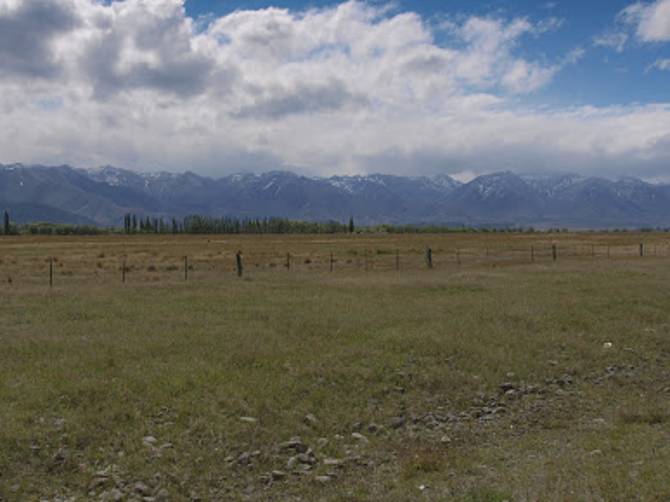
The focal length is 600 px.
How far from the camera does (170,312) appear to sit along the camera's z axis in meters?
23.5

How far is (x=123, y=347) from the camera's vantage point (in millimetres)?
17266

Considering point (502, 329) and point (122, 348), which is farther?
point (502, 329)

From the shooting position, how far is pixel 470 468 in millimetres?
11366

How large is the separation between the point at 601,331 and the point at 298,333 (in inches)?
448

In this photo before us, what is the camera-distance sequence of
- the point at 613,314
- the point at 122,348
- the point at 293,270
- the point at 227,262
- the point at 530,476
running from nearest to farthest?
the point at 530,476 → the point at 122,348 → the point at 613,314 → the point at 293,270 → the point at 227,262

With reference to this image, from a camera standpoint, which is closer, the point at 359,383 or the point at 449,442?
the point at 449,442

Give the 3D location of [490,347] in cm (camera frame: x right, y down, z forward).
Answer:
(497, 308, 1911)

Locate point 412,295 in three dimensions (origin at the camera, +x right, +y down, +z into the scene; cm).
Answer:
(387, 222, 2976)

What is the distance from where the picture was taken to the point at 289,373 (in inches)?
612

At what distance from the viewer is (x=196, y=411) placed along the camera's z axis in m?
12.9

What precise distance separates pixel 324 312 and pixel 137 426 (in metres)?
12.2

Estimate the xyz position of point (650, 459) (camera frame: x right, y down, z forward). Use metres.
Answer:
(5.87, 3.89, 11.22)

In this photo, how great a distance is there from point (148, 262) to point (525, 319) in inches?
1914

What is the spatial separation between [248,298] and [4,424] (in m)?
16.6

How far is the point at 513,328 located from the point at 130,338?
43.5 ft

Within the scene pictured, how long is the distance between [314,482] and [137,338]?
9820 mm

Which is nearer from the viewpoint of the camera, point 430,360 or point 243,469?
point 243,469

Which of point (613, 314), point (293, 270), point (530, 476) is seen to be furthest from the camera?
point (293, 270)

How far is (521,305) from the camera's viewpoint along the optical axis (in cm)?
2593

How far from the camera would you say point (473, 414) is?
47.4ft

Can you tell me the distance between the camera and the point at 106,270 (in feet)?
171

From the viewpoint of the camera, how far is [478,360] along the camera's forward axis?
58.5 feet
